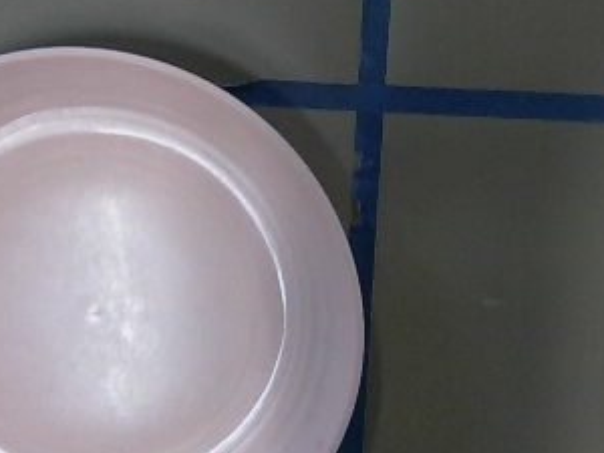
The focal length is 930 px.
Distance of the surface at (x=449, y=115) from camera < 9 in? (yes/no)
No
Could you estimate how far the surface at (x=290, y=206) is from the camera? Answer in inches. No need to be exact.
14
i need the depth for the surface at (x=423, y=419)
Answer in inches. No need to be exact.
14
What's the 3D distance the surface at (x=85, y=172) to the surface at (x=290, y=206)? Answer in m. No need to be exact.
0.08
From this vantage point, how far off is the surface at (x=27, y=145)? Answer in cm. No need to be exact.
34
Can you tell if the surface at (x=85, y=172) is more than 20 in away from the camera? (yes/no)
No
